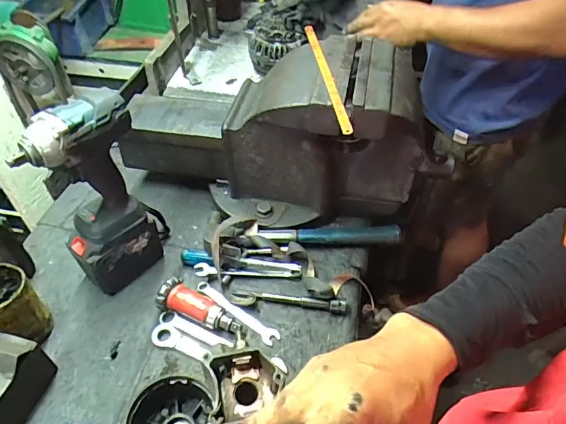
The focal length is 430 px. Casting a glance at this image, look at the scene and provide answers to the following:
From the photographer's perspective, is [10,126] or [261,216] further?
[10,126]

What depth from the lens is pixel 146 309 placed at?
671 mm

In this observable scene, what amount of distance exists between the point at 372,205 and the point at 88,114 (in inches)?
18.63

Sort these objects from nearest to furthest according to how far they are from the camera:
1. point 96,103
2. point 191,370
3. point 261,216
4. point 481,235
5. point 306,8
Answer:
point 96,103, point 191,370, point 261,216, point 306,8, point 481,235

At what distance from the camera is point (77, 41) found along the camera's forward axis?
131.5 centimetres

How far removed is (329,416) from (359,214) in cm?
57.3

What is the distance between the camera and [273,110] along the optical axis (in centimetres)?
60.7

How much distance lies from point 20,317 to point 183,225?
301 mm

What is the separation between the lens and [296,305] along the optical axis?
67.1 centimetres

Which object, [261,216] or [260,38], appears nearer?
[261,216]

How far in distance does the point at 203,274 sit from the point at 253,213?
0.143 meters

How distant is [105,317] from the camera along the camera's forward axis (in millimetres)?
660

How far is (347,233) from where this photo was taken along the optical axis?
0.734 meters

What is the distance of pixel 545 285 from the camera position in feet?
1.158

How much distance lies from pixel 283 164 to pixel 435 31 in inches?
16.11

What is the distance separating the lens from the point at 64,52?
135.5 centimetres

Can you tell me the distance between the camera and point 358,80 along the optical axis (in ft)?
1.944

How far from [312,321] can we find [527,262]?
14.28 inches

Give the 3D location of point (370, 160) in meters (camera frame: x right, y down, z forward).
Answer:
(0.142, -0.083, 0.696)

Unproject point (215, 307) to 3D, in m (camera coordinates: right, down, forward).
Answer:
(-0.100, 0.141, 0.639)

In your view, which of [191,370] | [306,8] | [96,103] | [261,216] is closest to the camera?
[96,103]

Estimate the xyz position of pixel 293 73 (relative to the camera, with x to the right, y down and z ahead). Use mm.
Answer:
(16, -209, 650)

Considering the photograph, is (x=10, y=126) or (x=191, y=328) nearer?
(x=191, y=328)
